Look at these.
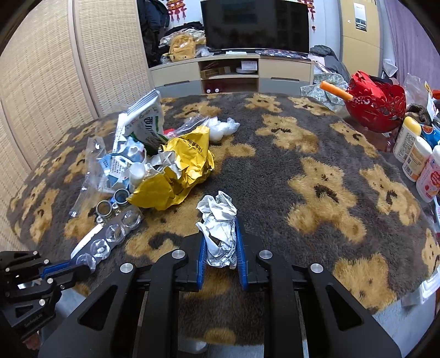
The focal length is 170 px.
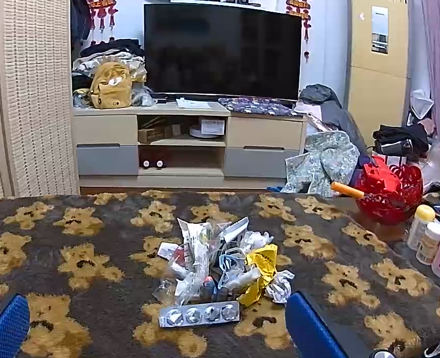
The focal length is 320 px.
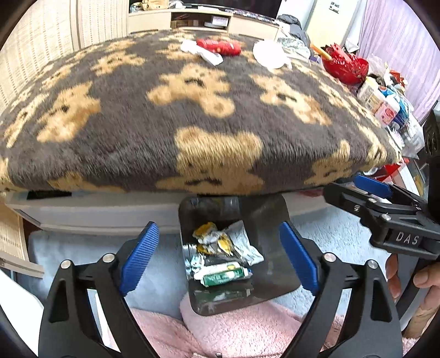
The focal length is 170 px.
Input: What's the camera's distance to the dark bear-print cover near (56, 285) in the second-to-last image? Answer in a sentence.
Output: In camera coordinates, the dark bear-print cover near (56, 285) in the second-to-last image has a depth of 42.8 centimetres.
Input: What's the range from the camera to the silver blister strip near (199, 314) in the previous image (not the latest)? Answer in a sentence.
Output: Measured from the camera, the silver blister strip near (199, 314) in the previous image (not the latest) is 39.5 centimetres away.
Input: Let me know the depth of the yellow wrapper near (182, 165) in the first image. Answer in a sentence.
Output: From where the picture was taken, the yellow wrapper near (182, 165) in the first image is about 16.9 centimetres away.
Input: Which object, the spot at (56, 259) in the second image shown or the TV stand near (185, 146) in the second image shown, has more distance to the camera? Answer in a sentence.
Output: Of the spot at (56, 259) in the second image shown and the TV stand near (185, 146) in the second image shown, the one farther from the camera is the TV stand near (185, 146) in the second image shown.
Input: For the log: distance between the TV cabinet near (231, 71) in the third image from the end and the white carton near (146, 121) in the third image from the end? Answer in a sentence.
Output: In the real scene, the TV cabinet near (231, 71) in the third image from the end and the white carton near (146, 121) in the third image from the end are separated by 153.3 centimetres, point to point.
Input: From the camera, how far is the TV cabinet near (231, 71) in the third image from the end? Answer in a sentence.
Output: The estimated depth of the TV cabinet near (231, 71) in the third image from the end from the camera is 134.9 centimetres.
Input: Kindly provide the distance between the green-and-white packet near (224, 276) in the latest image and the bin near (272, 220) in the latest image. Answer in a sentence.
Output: The estimated distance from the bin near (272, 220) in the latest image to the green-and-white packet near (224, 276) in the latest image is 17.3 centimetres.
